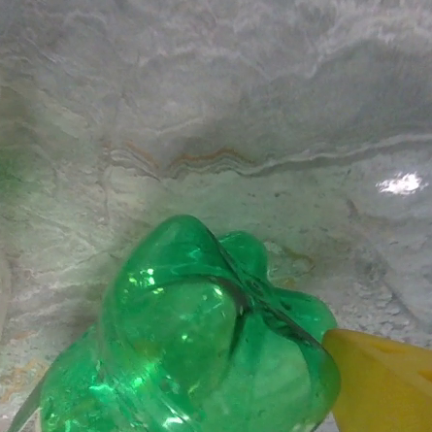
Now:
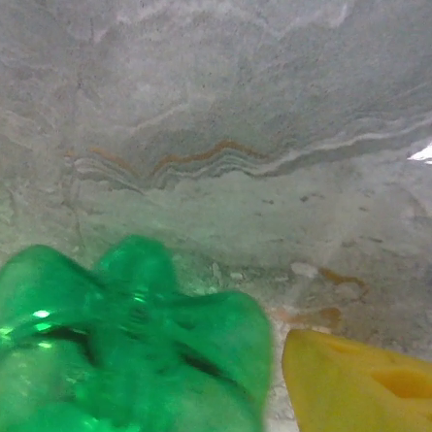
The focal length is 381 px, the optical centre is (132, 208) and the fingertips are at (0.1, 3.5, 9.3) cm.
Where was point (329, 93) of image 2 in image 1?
[300, 122]
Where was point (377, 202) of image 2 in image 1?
[326, 202]
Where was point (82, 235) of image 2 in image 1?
[108, 208]
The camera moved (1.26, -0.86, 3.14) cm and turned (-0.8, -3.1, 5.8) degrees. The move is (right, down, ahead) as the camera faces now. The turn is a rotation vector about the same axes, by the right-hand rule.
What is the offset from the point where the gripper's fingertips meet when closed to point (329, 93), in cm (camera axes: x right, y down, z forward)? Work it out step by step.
Same point in image 1: (300, 122)
Lens distortion: small
Corrected for the turn = (300, 122) rotated by (0.8, 3.1, -5.8) degrees = (316, 96)
Parallax in x = 316 - 329 = -13 px
Pixels from centre = 316 - 132 = 184 px
Depth = (focal length * move right - pixels from centre * move ahead) / parallax = (381 * 1.26 - 184 * 3.14) / (-13) = (480.06 - 577.76) / (-13) = -97.7 / (-13) = 7.5 cm
Right of the camera = (x - centre x) * depth / focal length = (329 - 132) * 7.5 / 381 = 3.9 cm
Down from the camera = (y - centre y) * depth / focal length = (93 - 208) * 7.5 / 381 = -2.3 cm
From the fingertips = (right, down, depth) - fingertips = (3.9, -2.3, 7.5) - (0.1, 3.5, 9.3) = (3.8, -5.8, -1.8) cm
Between the fingers? no
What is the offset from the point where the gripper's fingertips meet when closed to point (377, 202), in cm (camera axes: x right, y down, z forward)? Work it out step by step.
Same point in image 1: (326, 202)
Lens distortion: small
Corrected for the turn = (326, 202) rotated by (0.8, 3.1, -5.8) degrees = (351, 175)
Parallax in y = 175 - 202 = -27 px
Pixels from centre = 175 - 208 = -33 px
Depth = (focal length * move down - pixels from centre * move ahead) / parallax = (381 * (-0.86) - (-33) * 3.14) / (-27) = (-327.66 - (-103.62)) / (-27) = -224.04 / (-27) = 8.3 cm
Right of the camera = (x - centre x) * depth / focal length = (377 - 132) * 8.3 / 381 = 5.3 cm
Down from the camera = (y - centre y) * depth / focal length = (202 - 208) * 8.3 / 381 = -0.1 cm
From the fingertips = (right, down, depth) - fingertips = (5.3, -0.1, 8.3) - (0.1, 3.5, 9.3) = (5.2, -3.6, -1.0) cm
Between the fingers? no
